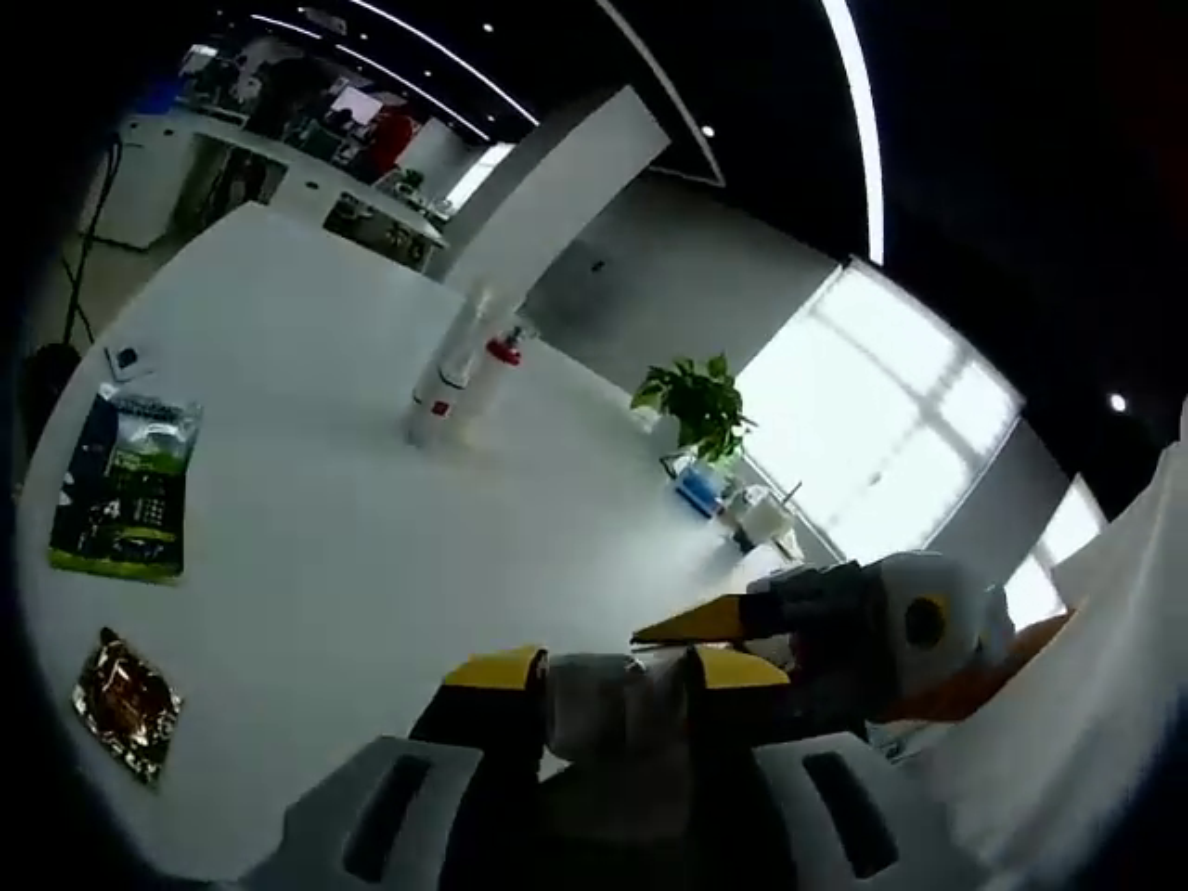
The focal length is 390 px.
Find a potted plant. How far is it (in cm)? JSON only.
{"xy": [702, 400], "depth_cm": 119.9}
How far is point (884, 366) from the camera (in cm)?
215.4
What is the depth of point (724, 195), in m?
2.80
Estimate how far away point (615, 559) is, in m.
0.51
